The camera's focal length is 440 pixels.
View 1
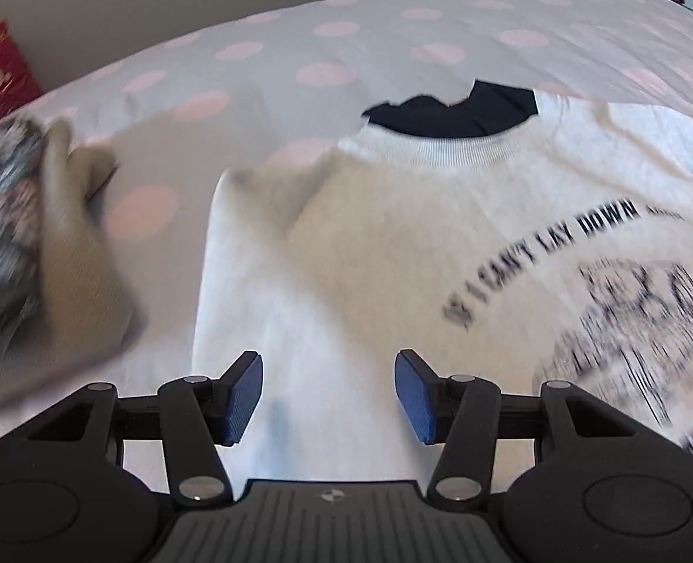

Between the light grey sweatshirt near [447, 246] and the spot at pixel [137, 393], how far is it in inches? 8.0 in
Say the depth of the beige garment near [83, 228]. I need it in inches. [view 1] 9.7 in
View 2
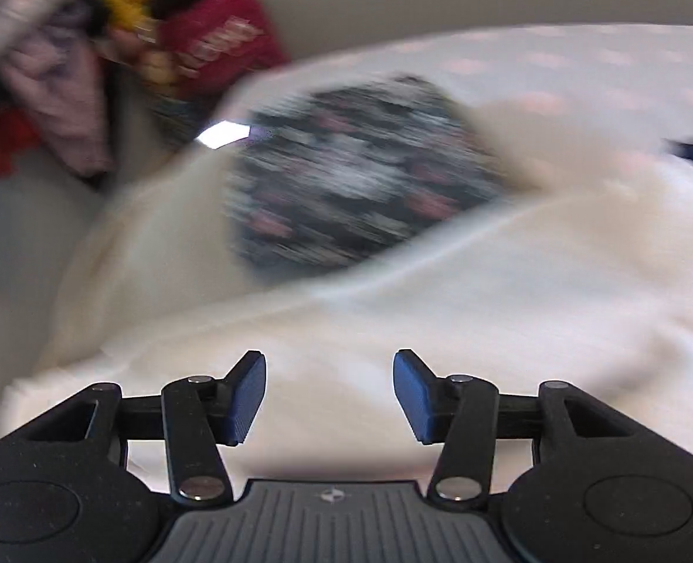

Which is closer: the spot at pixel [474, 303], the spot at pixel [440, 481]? the spot at pixel [440, 481]
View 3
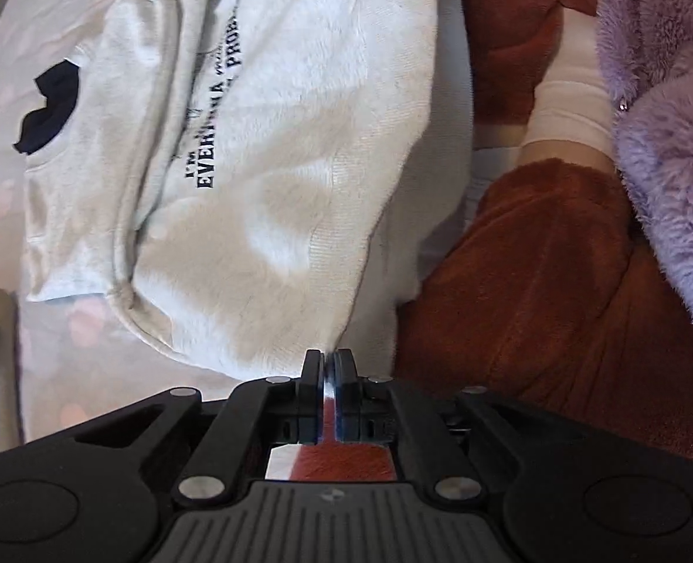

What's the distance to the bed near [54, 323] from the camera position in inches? 18.8 in
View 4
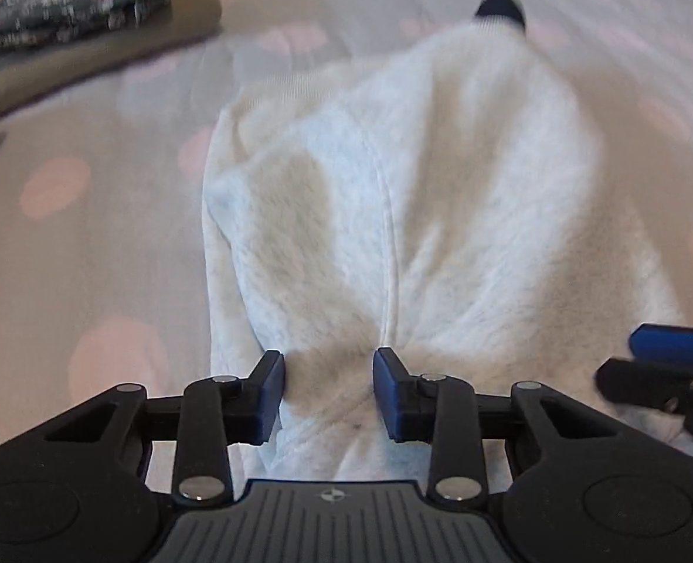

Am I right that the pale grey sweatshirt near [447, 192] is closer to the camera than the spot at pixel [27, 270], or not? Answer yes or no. yes
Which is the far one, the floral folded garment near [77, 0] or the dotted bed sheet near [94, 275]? the floral folded garment
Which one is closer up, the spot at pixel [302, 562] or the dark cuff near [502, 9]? the spot at pixel [302, 562]
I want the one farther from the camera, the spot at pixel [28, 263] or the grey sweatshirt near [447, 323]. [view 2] the spot at pixel [28, 263]
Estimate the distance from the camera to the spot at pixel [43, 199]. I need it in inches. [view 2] 42.9 in
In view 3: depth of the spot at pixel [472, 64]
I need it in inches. 9.6 in
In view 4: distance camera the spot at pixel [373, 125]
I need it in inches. 7.8 in
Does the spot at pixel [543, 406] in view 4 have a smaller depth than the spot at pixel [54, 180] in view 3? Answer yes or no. yes
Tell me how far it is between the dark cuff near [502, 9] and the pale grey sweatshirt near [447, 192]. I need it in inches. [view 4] 8.1 in
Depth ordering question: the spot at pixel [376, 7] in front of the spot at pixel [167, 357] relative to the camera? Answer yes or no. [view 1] no
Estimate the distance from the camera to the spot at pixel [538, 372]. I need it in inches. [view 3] 6.1 in
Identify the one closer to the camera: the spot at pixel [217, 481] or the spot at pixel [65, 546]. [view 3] the spot at pixel [65, 546]
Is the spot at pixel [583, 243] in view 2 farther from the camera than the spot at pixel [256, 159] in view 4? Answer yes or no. yes
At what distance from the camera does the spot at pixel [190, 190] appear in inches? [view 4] 11.2 in
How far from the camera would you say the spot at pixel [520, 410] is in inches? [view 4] 3.5 in
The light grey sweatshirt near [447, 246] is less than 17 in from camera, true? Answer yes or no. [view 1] yes
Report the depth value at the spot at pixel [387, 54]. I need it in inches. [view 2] 30.5 in
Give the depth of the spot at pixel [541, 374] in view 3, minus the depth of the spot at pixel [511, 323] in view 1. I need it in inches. -2.8 in
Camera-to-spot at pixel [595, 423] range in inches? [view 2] 3.2 in
